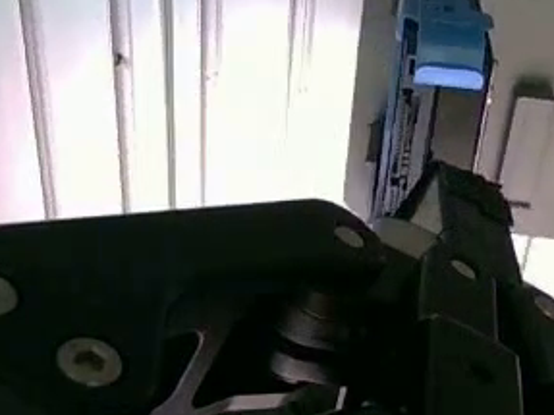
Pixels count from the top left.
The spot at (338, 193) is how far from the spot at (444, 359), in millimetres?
296 mm
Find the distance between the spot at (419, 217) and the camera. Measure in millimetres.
149 mm
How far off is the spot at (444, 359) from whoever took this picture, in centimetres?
8.8 cm
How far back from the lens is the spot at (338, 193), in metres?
0.383 m
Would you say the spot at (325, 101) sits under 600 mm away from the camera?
yes
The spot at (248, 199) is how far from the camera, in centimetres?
39.4 cm
